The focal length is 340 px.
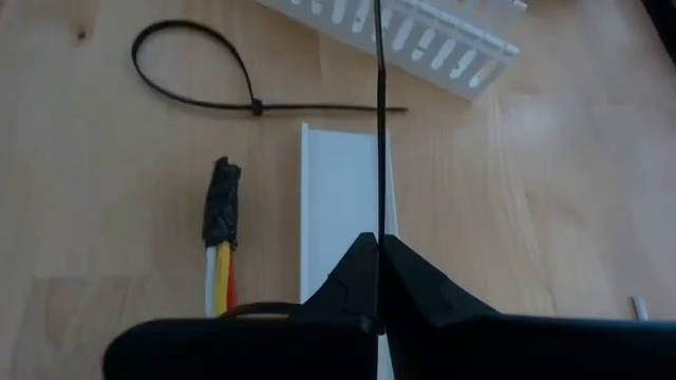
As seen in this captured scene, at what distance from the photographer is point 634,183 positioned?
256 mm

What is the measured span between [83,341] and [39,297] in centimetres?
2.6

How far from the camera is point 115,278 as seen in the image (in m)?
0.149

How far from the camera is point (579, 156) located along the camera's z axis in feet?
0.825

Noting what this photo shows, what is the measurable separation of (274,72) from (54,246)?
14.3 centimetres

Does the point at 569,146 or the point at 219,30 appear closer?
the point at 219,30

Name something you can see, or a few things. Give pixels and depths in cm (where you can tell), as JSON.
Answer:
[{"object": "slotted channel", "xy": [424, 38], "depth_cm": 23.0}, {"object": "flat white strip", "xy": [343, 201], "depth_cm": 19.0}, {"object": "looped zip tie", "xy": [206, 78]}, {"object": "thin black zip tie", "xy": [379, 126]}]

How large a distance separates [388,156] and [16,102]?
0.634ft

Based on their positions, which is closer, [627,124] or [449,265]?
[449,265]

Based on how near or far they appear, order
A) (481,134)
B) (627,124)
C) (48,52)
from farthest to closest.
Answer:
(627,124)
(481,134)
(48,52)

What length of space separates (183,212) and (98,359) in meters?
0.068

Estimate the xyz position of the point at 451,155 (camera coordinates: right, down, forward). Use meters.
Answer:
(0.073, -0.023, 0.221)

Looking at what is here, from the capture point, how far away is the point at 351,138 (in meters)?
0.207

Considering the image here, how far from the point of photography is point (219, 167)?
17.5 centimetres

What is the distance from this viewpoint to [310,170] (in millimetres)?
192

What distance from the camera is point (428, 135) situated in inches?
8.76

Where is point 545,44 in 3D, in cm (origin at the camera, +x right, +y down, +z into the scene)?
(17.8, -12.6, 29.2)

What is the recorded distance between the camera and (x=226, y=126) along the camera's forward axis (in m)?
0.190
